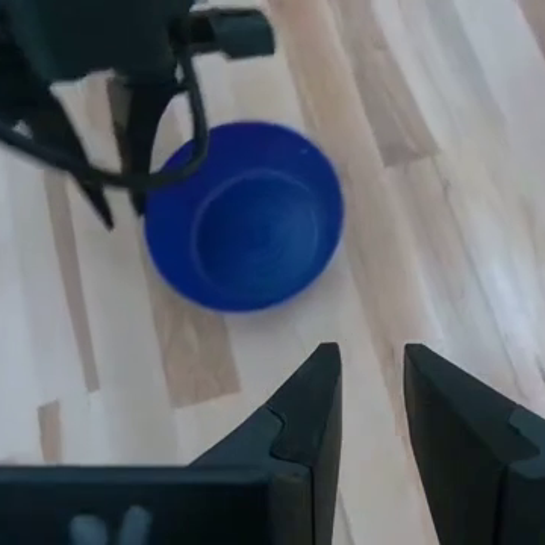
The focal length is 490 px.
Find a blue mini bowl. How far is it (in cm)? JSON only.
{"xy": [242, 224], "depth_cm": 33.3}
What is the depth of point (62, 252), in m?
0.339
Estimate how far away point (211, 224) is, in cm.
33.5
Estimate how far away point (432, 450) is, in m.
0.085
